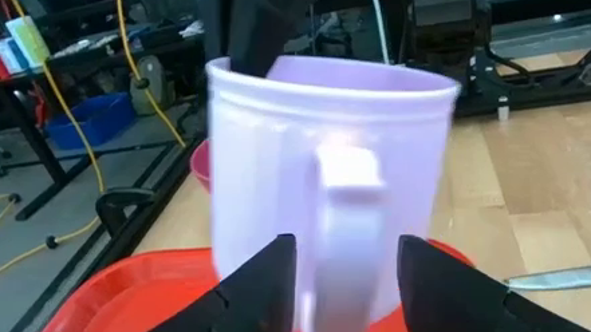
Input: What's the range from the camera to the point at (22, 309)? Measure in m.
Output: 1.681m
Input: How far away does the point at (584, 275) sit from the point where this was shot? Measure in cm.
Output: 30.1cm
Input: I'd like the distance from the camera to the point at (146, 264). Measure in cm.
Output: 40.9cm
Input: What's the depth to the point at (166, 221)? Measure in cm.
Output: 50.3cm
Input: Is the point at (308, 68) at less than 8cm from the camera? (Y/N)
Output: N
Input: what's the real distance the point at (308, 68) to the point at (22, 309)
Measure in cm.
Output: 192.6cm
